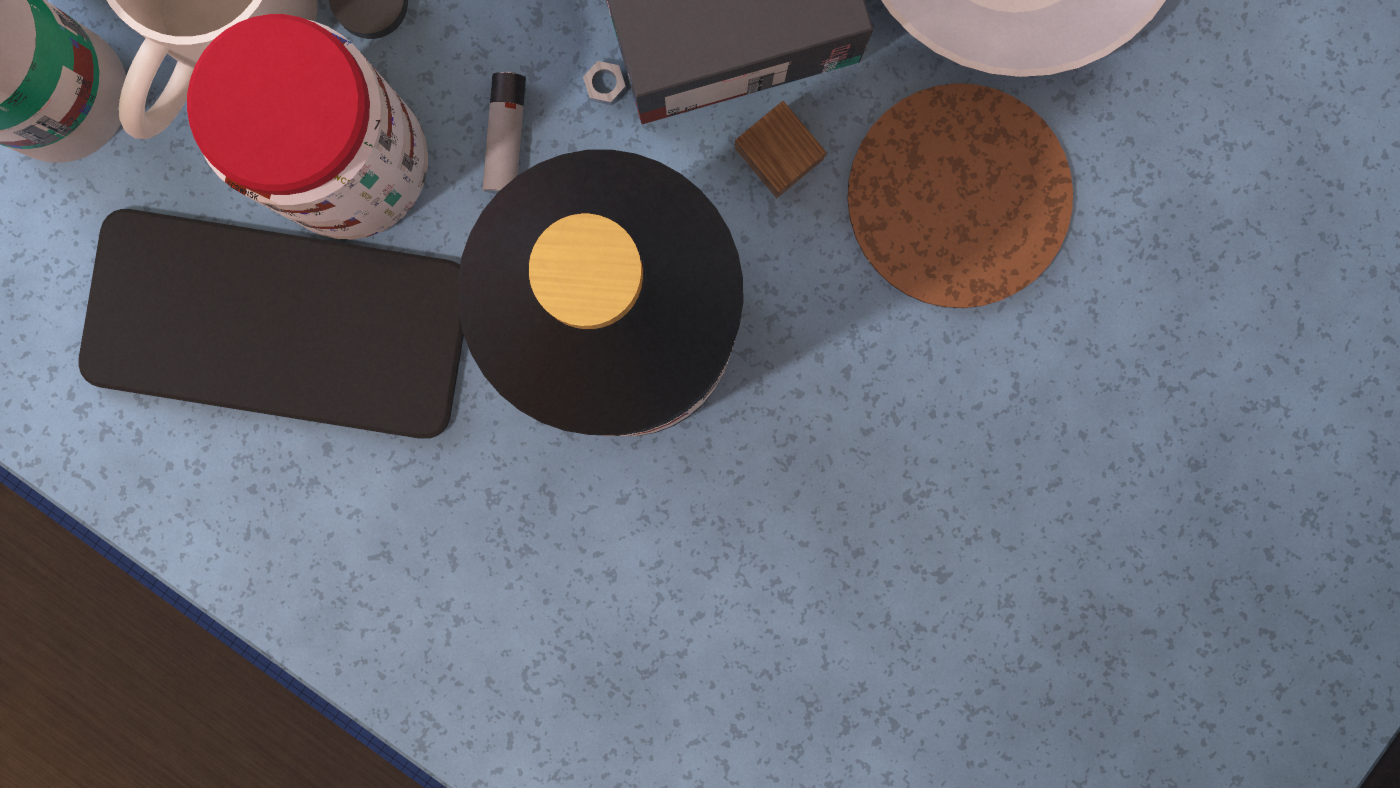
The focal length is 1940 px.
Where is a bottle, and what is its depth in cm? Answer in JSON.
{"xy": [601, 294], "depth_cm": 51.6}
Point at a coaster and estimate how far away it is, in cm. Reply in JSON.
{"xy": [960, 195], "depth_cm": 82.4}
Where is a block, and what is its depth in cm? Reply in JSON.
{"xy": [779, 149], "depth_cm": 80.6}
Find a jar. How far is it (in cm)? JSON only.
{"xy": [306, 126], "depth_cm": 68.2}
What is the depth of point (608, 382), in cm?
56.5
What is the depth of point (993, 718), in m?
0.823
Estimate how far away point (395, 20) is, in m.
0.819
